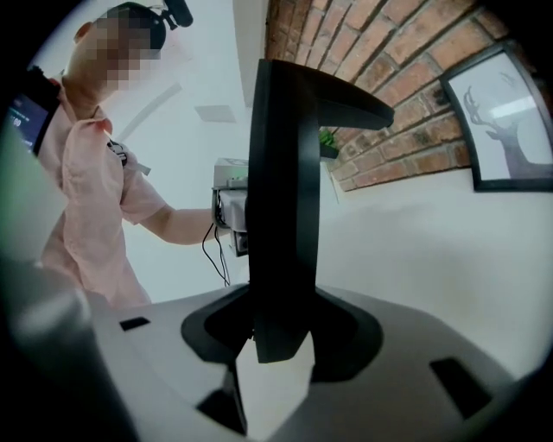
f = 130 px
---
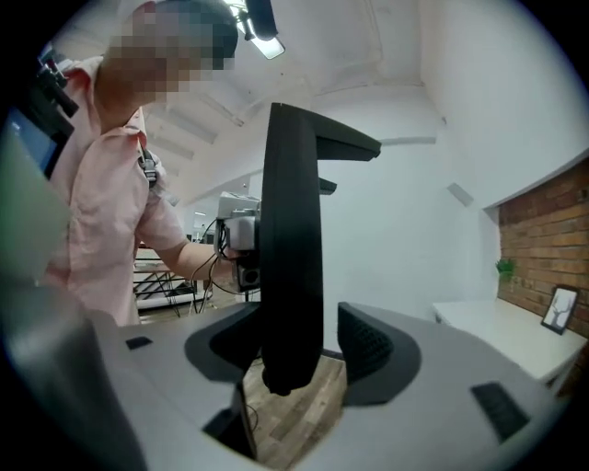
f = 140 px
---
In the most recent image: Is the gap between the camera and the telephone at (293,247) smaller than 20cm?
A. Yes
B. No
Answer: A
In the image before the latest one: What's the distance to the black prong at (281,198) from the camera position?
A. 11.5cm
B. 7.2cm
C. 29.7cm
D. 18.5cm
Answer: B
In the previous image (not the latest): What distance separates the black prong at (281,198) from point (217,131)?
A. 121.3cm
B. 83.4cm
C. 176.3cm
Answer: B
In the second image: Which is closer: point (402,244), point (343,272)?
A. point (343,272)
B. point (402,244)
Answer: B
